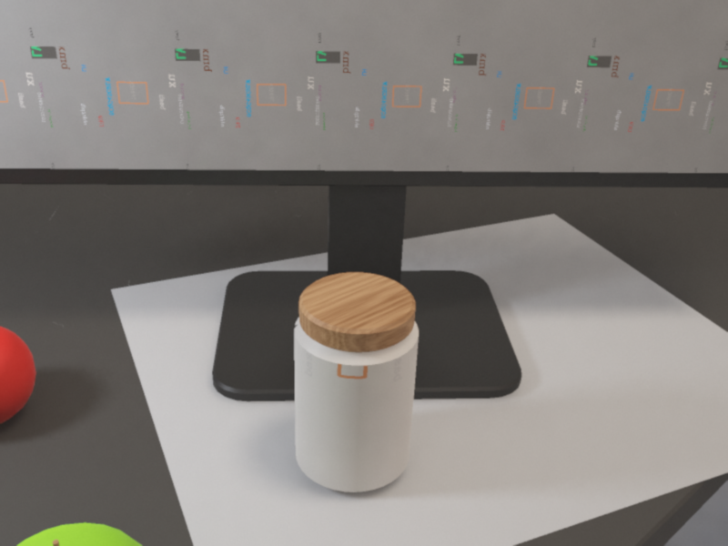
> How much distance separates the camera from the monitor at (365, 131)?
(1) 7.7in
(2) 21.7in
(3) 13.0in
(2)
> Distance from the jar at (354, 380) to the monitor at (365, 131)?
(1) 16.4in
(2) 7.5in
(2)
> Which is the more distant of the point at (451, 49) and the point at (480, 196)?
(1) the point at (480, 196)
(2) the point at (451, 49)
(1)
> Which lies at a shorter distance from the camera: the point at (543, 415) or the jar at (354, 380)?
(1) the point at (543, 415)
(2) the jar at (354, 380)
(2)
> Range to the point at (79, 313)?
(1) 142.3in
(2) 45.2in
(3) 80.2in
(4) 25.5in
(4)
> Where along the depth axis is the point at (407, 61), counting from the camera?
(1) 45.6in
(2) 9.5in
(3) 99.7in
(4) 20.8in
(4)
> Compute the depth of the point at (143, 116) in camera coordinates.
(1) 9.6in
(2) 21.1in
(2)
> From the camera, how far is the point at (46, 161)?
(1) 31.6in
(2) 46.3in
(3) 67.9in
(4) 21.5in
(4)
